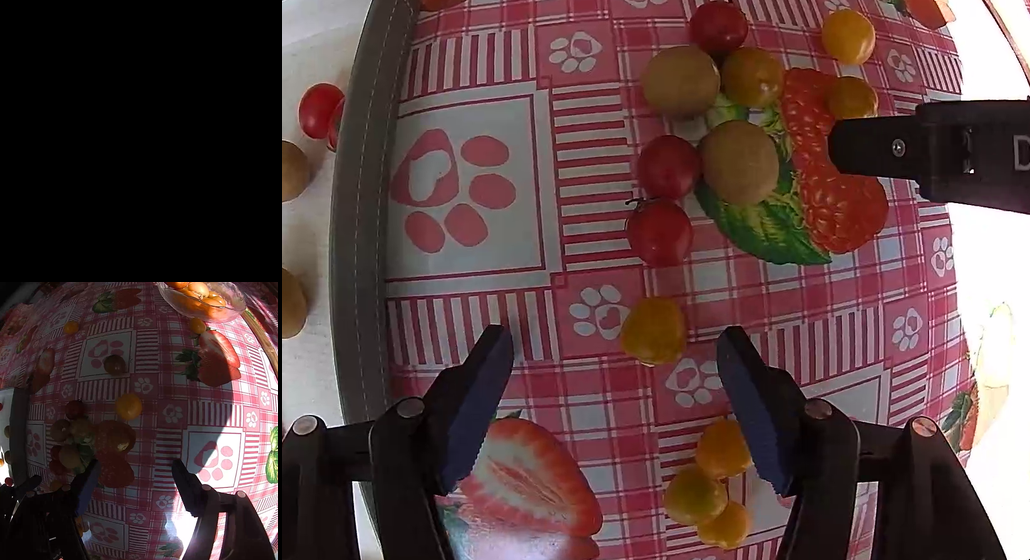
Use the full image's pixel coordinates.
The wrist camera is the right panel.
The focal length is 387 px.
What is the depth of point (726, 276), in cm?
12.4
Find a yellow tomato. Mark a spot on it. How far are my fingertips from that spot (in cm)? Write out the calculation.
Where the fingertips would meet: pixel (613, 332), depth ~ 13.1 cm
Yellow tomato: pixel (653, 329), depth ~ 10.8 cm
Ahead = object depth - fingertip depth = 10.8 - 13.1 = -2.3 cm
Right of the fingertips ~ 1.1 cm
Down from the fingertips ~ -0.7 cm
Total distance = sqrt(ahead**2 + right**2 + down**2) = sqrt((-2.3)**2 + 1.1**2 + (-0.7)**2) = 2.6 cm
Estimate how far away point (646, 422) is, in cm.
11.9
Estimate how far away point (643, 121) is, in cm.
12.8
